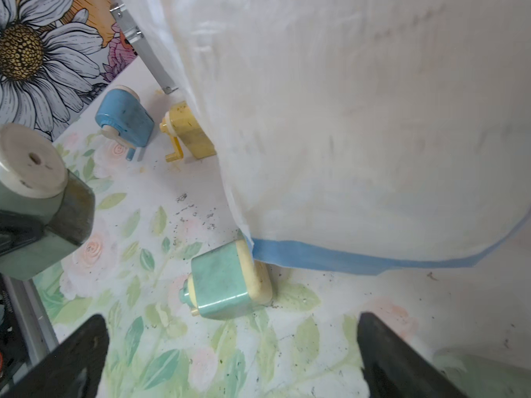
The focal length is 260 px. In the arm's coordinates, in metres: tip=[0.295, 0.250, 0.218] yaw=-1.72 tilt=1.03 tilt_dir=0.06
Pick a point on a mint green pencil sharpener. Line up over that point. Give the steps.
Mint green pencil sharpener: pixel (227, 288)
Where the gripper would land: (300, 334)
Offset right in the picture ≈ -0.051 m
Offset up in the picture ≈ 0.033 m
Picture right, in the arm's axes = (cos(yaw), sin(yaw)) = (cos(-1.72), sin(-1.72)) = (-0.149, -0.989)
Picture up, in the arm's axes = (-sin(yaw), cos(yaw)) = (0.989, -0.149)
Move = offset right × picture right + offset up × picture up = -0.051 × (-0.149, -0.989) + 0.033 × (0.989, -0.149) = (0.040, 0.046) m
Goal = tip + move = (0.295, 0.250) + (0.040, 0.046) = (0.335, 0.296) m
Length of the move = √(0.040² + 0.046²) = 0.061 m
Lined up before moving (within 0.02 m)? 0.061 ≥ 0.02, so no
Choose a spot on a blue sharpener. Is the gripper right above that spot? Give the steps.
Blue sharpener: pixel (123, 118)
Where the gripper would land: (300, 334)
Offset right in the picture ≈ -0.233 m
Offset up in the picture ≈ 0.275 m
Picture right, in the arm's axes = (cos(yaw), sin(yaw)) = (cos(-1.72), sin(-1.72)) = (-0.149, -0.989)
Picture up, in the arm's axes = (-sin(yaw), cos(yaw)) = (0.989, -0.149)
Move = offset right × picture right + offset up × picture up = -0.233 × (-0.149, -0.989) + 0.275 × (0.989, -0.149) = (0.307, 0.189) m
Goal = tip + move = (0.295, 0.250) + (0.307, 0.189) = (0.602, 0.439) m
Length of the move = √(0.307² + 0.189²) = 0.361 m
Lined up (within 0.02 m)? 0.361 ≥ 0.02, so no
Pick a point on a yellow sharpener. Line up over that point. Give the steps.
Yellow sharpener: pixel (180, 124)
Where the gripper would land: (300, 334)
Offset right in the picture ≈ -0.125 m
Offset up in the picture ≈ 0.233 m
Picture right, in the arm's axes = (cos(yaw), sin(yaw)) = (cos(-1.72), sin(-1.72)) = (-0.149, -0.989)
Picture up, in the arm's axes = (-sin(yaw), cos(yaw)) = (0.989, -0.149)
Move = offset right × picture right + offset up × picture up = -0.125 × (-0.149, -0.989) + 0.233 × (0.989, -0.149) = (0.249, 0.089) m
Goal = tip + move = (0.295, 0.250) + (0.249, 0.089) = (0.544, 0.339) m
Length of the move = √(0.249² + 0.089²) = 0.264 m
Lined up before moving (within 0.02 m)? 0.264 ≥ 0.02, so no
